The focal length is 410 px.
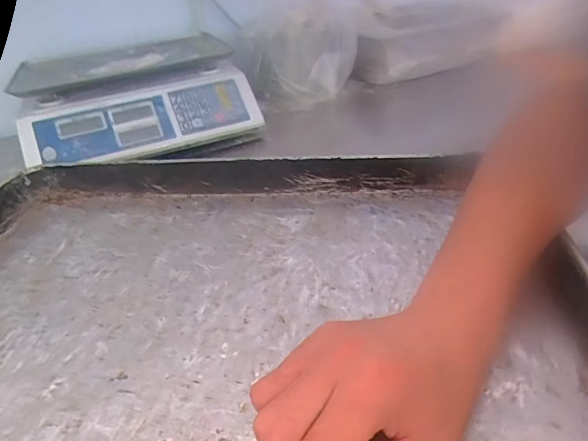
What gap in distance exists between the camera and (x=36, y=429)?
11.13 inches

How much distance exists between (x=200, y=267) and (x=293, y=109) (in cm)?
50.2

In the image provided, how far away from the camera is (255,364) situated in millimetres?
304

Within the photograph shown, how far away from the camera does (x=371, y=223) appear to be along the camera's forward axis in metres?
0.441

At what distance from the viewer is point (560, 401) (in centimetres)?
25.5

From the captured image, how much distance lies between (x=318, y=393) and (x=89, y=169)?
18.18 inches

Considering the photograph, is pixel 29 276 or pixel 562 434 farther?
pixel 29 276

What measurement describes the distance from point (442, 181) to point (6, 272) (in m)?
0.488

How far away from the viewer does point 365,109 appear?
91.8 cm

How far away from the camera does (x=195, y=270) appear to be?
401 millimetres

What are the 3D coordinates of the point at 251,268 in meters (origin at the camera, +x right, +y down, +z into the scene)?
(-0.041, 0.046, 0.394)

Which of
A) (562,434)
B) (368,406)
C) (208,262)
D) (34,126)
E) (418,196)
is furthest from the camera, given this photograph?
(34,126)

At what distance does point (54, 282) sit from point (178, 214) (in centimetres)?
14.5

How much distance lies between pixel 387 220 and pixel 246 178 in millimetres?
181

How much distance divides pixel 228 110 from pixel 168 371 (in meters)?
0.440

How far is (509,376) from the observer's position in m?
0.274

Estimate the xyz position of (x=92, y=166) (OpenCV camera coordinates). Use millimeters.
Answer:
(-262, -70, 538)

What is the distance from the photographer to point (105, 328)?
35.2 centimetres

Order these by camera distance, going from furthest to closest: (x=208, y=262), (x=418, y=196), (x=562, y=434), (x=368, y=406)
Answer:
1. (x=418, y=196)
2. (x=208, y=262)
3. (x=562, y=434)
4. (x=368, y=406)

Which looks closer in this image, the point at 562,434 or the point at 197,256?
the point at 562,434

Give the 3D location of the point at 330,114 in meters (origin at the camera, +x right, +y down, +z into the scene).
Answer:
(0.077, -0.220, 0.842)

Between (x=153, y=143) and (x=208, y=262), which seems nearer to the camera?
(x=208, y=262)

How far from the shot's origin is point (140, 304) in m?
0.370
